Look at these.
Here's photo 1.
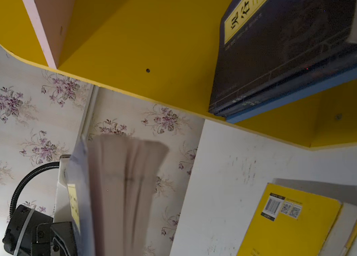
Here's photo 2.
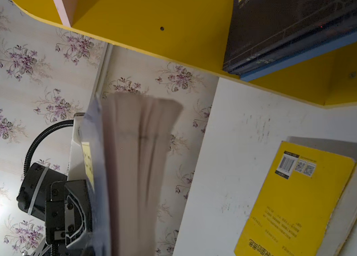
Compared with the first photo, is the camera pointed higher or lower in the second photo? lower
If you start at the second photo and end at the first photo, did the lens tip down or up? up
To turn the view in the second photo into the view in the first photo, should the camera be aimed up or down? up
